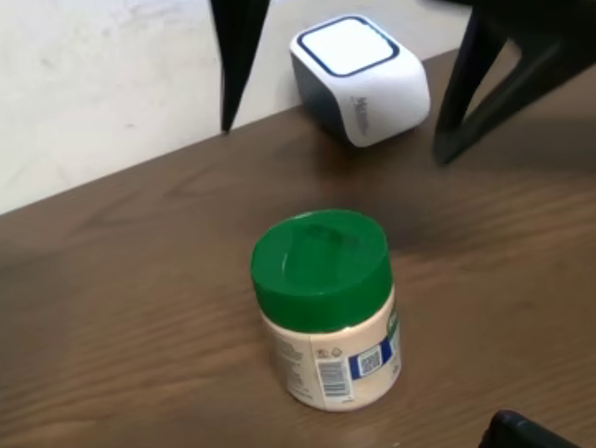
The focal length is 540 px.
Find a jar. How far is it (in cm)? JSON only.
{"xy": [321, 271], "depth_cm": 24.4}
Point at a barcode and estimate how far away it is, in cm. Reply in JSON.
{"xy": [332, 367], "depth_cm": 25.6}
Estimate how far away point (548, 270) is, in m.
0.318
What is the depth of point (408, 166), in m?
0.456
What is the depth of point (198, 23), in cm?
54.9
